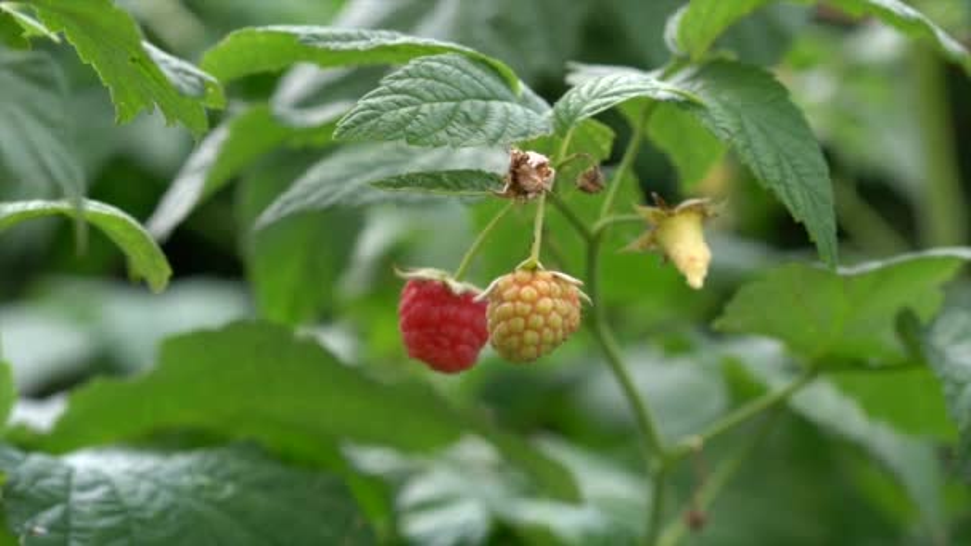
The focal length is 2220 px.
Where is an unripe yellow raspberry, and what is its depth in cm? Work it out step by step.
Position in the image: (532, 313)
Edges: (491, 342), (577, 280)
Size in the image = √((577 - 491)² + (342 - 280)²) = 106 px
Real size ≈ 1.7 cm
Depth = focal length × real size / size in the image = 2220 × 1.7 / 106 = 35.6 cm
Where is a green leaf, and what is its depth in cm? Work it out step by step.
Position in the image: (272, 399)
Edges: (80, 390), (564, 471)
Size in the image = √((564 - 80)² + (471 - 390)²) = 491 px
Real size ≈ 10.3 cm
Depth = focal length × real size / size in the image = 2220 × 10.3 / 491 = 46.6 cm
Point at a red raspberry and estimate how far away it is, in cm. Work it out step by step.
Position in the image: (441, 324)
Edges: (406, 283), (475, 363)
Size in the image = √((475 - 406)² + (363 - 283)²) = 106 px
Real size ≈ 1.8 cm
Depth = focal length × real size / size in the image = 2220 × 1.8 / 106 = 37.7 cm
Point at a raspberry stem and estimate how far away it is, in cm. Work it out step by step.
Position in the image: (542, 209)
Edges: (527, 269), (570, 128)
Size in the image = √((570 - 527)² + (269 - 128)²) = 147 px
Real size ≈ 2.4 cm
Depth = focal length × real size / size in the image = 2220 × 2.4 / 147 = 36.2 cm
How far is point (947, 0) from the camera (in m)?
0.68
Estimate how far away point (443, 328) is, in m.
0.38
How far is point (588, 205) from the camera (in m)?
0.43
